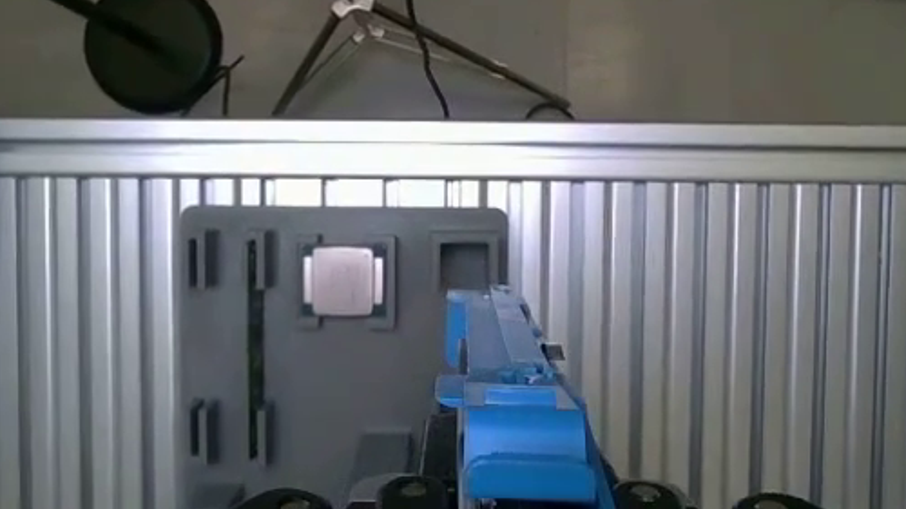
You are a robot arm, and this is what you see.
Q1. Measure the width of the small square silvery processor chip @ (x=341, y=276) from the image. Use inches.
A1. 1.9 in

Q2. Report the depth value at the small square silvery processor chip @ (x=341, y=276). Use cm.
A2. 43.7 cm

